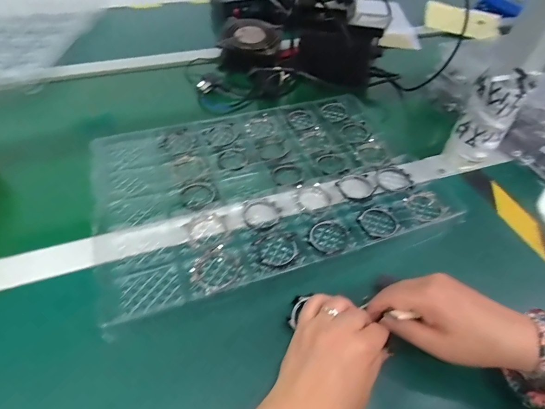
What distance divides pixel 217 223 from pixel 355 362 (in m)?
0.227

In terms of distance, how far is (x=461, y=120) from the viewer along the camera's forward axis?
0.489 meters

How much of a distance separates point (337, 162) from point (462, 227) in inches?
7.59

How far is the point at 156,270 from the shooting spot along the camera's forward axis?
0.363 m

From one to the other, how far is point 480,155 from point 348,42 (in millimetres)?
281

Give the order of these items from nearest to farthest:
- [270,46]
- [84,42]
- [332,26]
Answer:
[332,26] → [270,46] → [84,42]

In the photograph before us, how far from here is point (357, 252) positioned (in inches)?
15.52

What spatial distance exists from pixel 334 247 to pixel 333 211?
5.8 centimetres

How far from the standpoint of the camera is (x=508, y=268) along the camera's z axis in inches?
18.19

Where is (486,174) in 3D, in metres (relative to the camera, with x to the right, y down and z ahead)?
(0.329, -0.046, 0.505)

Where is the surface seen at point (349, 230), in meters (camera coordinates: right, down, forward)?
(0.096, 0.032, 0.412)

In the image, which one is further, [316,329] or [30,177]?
[30,177]

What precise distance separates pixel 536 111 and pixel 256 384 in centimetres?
59.1

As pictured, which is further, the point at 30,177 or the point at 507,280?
the point at 30,177

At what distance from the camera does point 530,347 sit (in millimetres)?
261

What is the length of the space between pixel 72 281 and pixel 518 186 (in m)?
0.631

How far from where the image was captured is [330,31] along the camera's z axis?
0.583 metres

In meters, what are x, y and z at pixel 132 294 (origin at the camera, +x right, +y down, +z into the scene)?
(-0.147, 0.095, 0.343)

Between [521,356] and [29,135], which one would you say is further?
[29,135]

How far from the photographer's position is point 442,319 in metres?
0.278

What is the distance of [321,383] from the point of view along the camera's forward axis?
0.243m

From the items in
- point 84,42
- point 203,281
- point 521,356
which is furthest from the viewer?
point 84,42

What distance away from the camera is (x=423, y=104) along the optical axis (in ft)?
2.148
